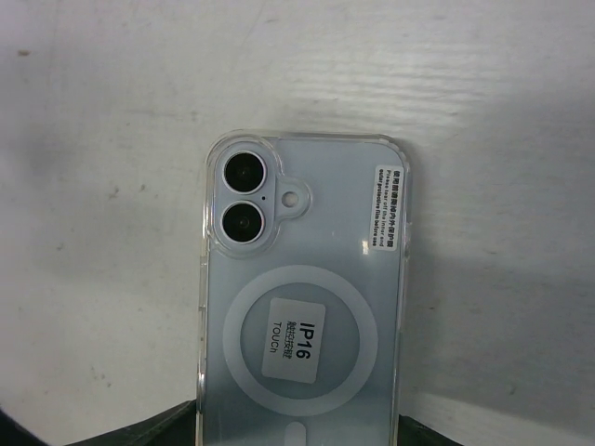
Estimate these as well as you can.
<question>camera to the spot at pixel (491, 119) distance pls
(A) 25 cm (B) 53 cm (C) 114 cm (D) 12 cm</question>
<answer>(D) 12 cm</answer>
<question>I need the actual distance from the spot at pixel (543, 227) to the spot at pixel (213, 256), not the on-screen one.
(A) 21 cm (B) 11 cm</question>
<answer>(B) 11 cm</answer>
<question>Need depth of the spot at pixel (131, 22) from the camera.
(A) 16 cm (B) 72 cm (C) 7 cm (D) 33 cm</question>
<answer>(A) 16 cm</answer>
